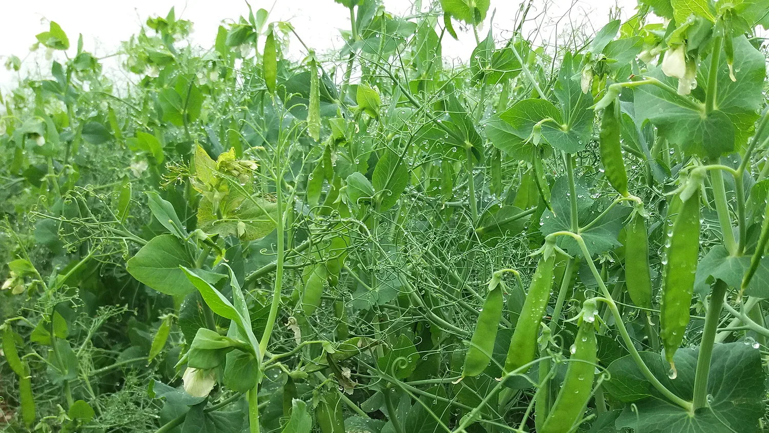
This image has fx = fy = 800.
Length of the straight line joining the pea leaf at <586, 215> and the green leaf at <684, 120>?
~0.092m
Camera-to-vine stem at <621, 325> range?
~0.341m
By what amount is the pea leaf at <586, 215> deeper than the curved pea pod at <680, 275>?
~0.113m
